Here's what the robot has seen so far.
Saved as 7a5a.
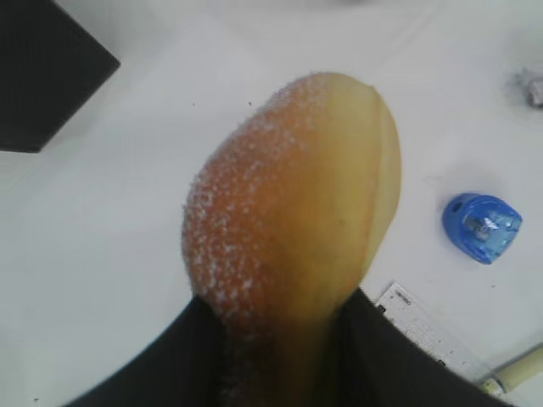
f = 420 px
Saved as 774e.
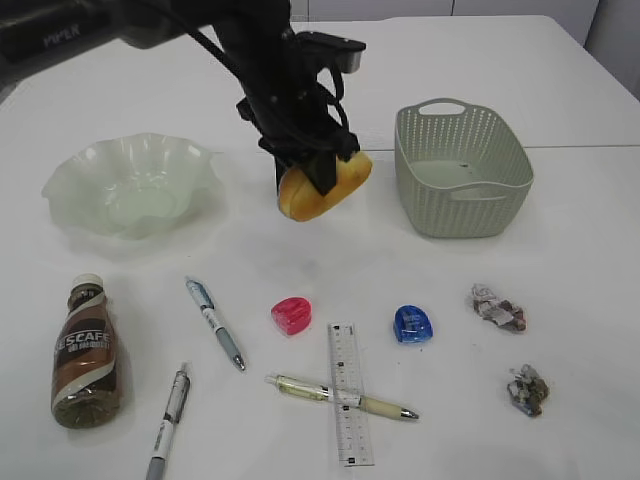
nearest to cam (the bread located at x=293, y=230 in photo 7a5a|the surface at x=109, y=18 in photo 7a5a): The bread located at x=293, y=230 in photo 7a5a
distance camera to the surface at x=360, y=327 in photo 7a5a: 8.6cm
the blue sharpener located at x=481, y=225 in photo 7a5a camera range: 24.1cm
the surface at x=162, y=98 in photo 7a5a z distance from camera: 24.1cm
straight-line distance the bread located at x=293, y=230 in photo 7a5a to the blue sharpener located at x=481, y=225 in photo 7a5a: 19.3cm
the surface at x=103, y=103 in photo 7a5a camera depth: 23.8cm
